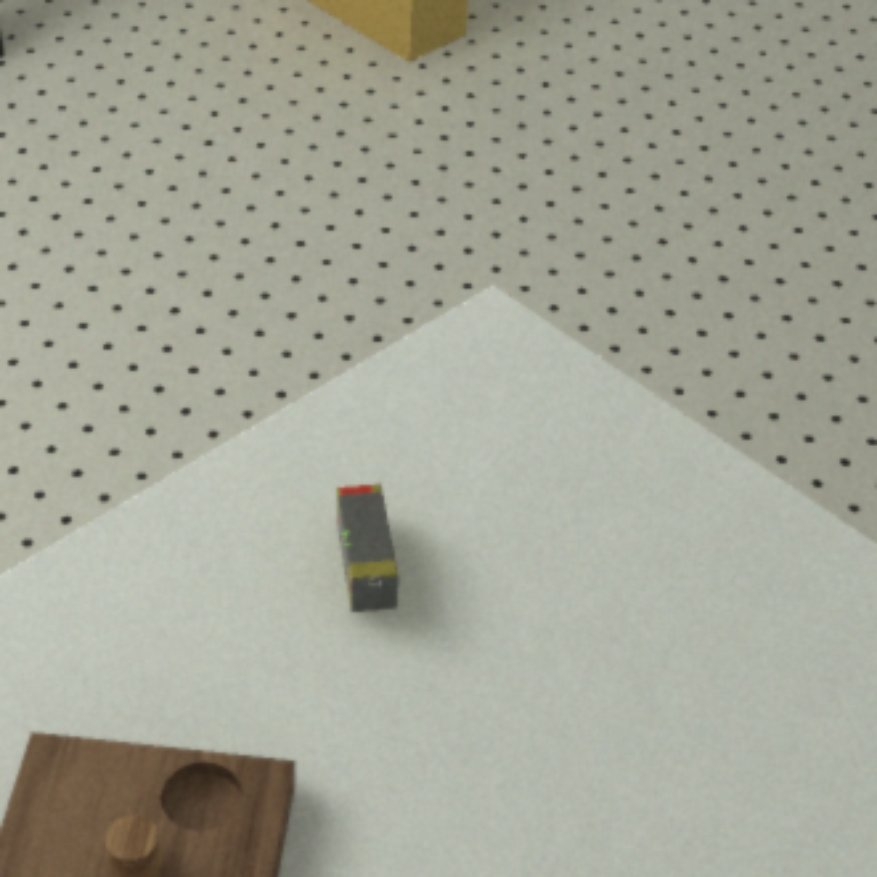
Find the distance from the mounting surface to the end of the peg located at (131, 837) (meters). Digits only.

0.015

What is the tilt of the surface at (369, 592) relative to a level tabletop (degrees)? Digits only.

89

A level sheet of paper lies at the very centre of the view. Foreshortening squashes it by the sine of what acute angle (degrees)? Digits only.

44

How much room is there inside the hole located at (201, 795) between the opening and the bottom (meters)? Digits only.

0.008

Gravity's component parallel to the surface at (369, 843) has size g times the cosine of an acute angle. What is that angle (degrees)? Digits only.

90

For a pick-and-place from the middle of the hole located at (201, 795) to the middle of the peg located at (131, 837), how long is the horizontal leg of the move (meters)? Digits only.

0.035

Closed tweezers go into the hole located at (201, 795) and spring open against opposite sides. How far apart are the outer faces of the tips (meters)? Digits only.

0.030

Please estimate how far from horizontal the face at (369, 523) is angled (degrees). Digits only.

0

